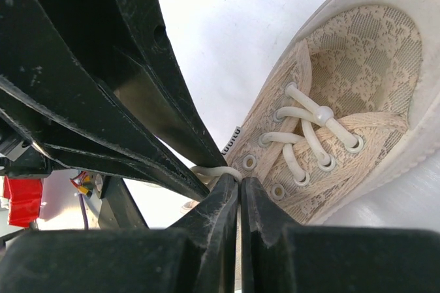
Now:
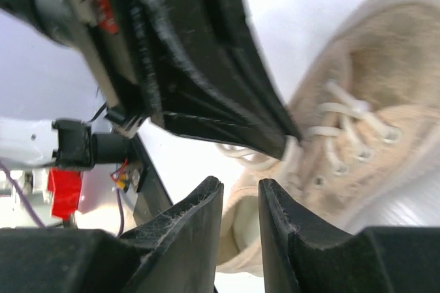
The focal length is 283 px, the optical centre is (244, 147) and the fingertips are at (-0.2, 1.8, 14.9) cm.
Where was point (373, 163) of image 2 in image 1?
[335, 173]
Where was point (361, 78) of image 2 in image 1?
[325, 82]
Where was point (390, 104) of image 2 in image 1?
[355, 111]
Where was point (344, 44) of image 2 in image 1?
[305, 45]
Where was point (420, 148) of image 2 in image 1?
[383, 157]
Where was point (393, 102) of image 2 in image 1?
[359, 108]
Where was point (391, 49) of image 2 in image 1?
[354, 52]
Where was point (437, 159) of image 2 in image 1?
[402, 167]
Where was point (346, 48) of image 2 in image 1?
[308, 50]
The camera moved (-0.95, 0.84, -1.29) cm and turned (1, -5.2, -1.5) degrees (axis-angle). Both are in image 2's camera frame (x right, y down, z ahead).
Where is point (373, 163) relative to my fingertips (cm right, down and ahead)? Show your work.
Same point in image 1: (335, 173)
Lens distortion: small
Corrected for the turn = (335, 173) rotated by (-1, 5.2, 1.5) degrees = (364, 182)
Shift in y = 182 - 163 = 19 px
Pixels from centre = 182 - 147 = 35 px
Depth = (focal length * move down - pixels from centre * move ahead) / shift = (283 * 0.84 - 35 * (-1.29)) / 19 = (237.72 - (-45.15)) / 19 = 282.87 / 19 = 14.9 cm
Right of the camera = (x - centre x) * depth / focal length = (373 - 244) * 14.9 / 283 = 6.8 cm
Down from the camera = (y - centre y) * depth / focal length = (163 - 147) * 14.9 / 283 = 0.8 cm
From the fingertips = (right, down, depth) - fingertips = (6.8, 0.8, 14.9) - (-0.2, 1.8, 14.9) = (7.0, -1.0, 0.0) cm
Between the fingers? no
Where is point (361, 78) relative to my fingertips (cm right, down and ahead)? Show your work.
Same point in image 1: (325, 82)
Lens distortion: small
Corrected for the turn = (325, 82) rotated by (-1, 5.2, 1.5) degrees = (355, 88)
Shift in y = 88 - 78 = 10 px
Pixels from centre = 88 - 147 = -59 px
Depth = (focal length * move down - pixels from centre * move ahead) / shift = (283 * 0.84 - (-59) * (-1.29)) / 10 = (237.72 - 76.11) / 10 = 161.61 / 10 = 16.2 cm
Right of the camera = (x - centre x) * depth / focal length = (361 - 244) * 16.2 / 283 = 6.7 cm
Down from the camera = (y - centre y) * depth / focal length = (78 - 147) * 16.2 / 283 = -3.9 cm
From the fingertips = (right, down, depth) - fingertips = (6.7, -3.9, 16.2) - (-0.2, 1.8, 14.9) = (6.9, -5.7, 1.3) cm
Between the fingers? no
